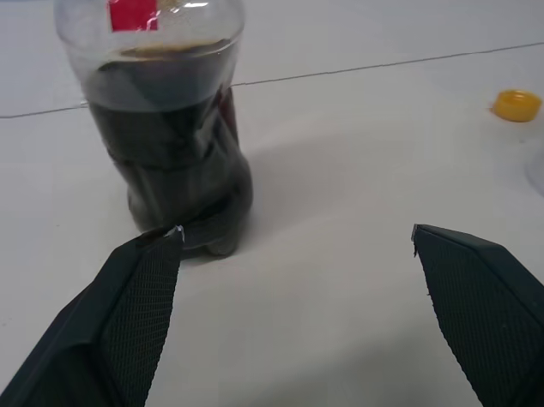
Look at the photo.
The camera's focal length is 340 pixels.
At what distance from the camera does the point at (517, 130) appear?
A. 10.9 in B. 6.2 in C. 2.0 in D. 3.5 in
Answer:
A
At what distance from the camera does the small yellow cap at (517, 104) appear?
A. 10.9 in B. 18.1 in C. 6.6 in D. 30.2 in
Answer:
A
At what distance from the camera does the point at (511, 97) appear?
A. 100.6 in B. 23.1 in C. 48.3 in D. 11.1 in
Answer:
D
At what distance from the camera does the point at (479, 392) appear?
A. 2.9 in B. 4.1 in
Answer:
A
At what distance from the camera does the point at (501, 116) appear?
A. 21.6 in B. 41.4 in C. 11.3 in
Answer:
C
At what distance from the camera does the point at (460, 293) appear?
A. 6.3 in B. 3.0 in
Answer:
B
